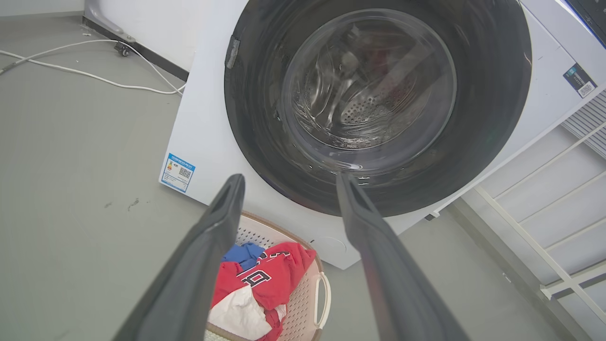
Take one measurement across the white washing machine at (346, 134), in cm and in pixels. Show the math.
Real size ~ 73.6 cm
Edge pixels: (171, 134), (543, 134)
Size in pixels = 543 - 171 = 372 px
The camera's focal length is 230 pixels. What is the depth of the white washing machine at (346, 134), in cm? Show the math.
Distance = focal length * real size / size in pixels = 230 * 73.6 / 372 = 45.5 cm
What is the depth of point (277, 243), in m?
0.566
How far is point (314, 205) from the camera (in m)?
0.517
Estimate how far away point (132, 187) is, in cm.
59.5
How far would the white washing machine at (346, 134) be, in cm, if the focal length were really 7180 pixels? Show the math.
Distance = focal length * real size / size in pixels = 7180 * 73.6 / 372 = 1420.6 cm
